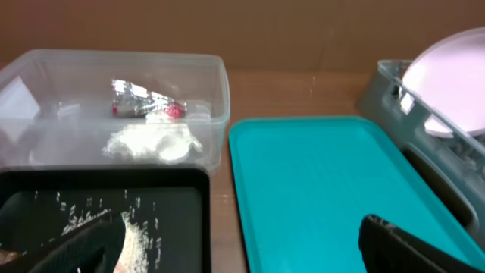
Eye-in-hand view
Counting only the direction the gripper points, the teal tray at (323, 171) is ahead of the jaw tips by 266 millimetres.
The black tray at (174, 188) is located 273 millimetres from the end effector's fingertips.
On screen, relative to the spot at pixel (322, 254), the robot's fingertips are higher.
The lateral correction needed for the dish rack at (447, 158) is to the right.
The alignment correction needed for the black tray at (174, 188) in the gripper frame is 97 millimetres to the left and 146 millimetres down.
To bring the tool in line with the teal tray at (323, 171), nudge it right.
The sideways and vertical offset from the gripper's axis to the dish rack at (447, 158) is 317 millimetres to the right and 124 millimetres down.
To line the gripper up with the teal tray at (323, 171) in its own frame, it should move 132 millimetres to the right and 156 millimetres down.
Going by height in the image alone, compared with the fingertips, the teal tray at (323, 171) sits higher.
